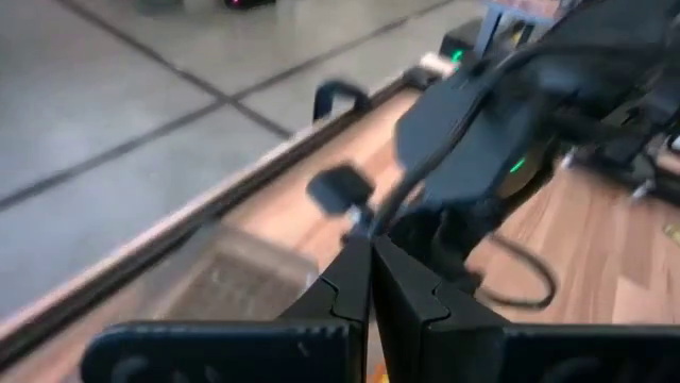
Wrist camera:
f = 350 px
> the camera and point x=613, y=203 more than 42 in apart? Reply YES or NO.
NO
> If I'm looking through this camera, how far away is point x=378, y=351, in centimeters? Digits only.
31.3
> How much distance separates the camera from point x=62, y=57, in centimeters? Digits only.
223.1
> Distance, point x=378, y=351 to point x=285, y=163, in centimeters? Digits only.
26.9
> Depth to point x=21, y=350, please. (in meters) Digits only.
0.276
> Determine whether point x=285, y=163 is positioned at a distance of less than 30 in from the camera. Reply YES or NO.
YES
